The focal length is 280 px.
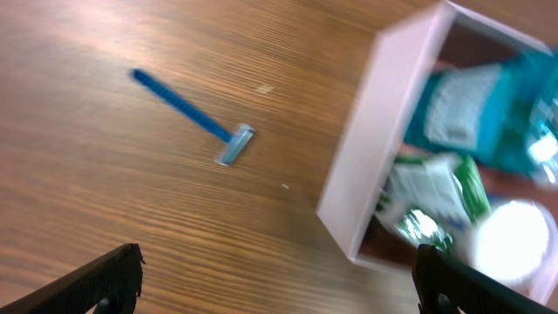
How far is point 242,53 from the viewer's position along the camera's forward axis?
0.852ft

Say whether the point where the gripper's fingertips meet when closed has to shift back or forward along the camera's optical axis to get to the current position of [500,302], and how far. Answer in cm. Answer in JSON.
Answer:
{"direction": "back", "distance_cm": 3.7}

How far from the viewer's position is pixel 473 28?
20.0cm

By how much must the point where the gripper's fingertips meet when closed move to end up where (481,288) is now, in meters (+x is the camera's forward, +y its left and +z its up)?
(-0.031, -0.047, 0.004)

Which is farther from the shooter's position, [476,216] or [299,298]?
[299,298]

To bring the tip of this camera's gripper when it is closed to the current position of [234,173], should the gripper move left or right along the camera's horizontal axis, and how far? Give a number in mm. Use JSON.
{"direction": "left", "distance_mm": 42}

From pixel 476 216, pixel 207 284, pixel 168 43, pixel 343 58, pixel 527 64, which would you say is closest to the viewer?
pixel 527 64

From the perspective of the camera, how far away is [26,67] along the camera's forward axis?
239mm

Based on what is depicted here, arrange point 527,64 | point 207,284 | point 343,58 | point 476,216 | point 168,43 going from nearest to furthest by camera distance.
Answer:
point 527,64, point 476,216, point 168,43, point 343,58, point 207,284

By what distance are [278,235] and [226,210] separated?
0.200 ft

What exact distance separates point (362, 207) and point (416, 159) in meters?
0.079

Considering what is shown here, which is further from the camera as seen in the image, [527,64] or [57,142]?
[57,142]

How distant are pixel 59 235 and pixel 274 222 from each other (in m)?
0.207

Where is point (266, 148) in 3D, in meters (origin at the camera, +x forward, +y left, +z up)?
(0.278, 0.012, 0.009)

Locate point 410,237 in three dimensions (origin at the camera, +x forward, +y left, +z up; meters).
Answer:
(0.227, -0.106, -0.065)

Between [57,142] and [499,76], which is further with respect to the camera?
[57,142]

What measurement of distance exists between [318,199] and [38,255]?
0.911 ft

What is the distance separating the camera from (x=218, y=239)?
0.289 metres

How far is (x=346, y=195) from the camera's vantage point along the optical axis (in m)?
0.239

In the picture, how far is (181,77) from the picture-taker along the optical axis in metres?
0.257

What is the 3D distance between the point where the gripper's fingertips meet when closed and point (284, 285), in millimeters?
238

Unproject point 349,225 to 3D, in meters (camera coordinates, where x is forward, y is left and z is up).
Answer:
(0.218, -0.054, -0.052)

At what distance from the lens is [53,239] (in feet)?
0.879

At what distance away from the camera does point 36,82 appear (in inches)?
9.54

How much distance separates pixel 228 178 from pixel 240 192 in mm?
18

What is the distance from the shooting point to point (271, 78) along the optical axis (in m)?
0.267

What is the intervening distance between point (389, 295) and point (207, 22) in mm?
349
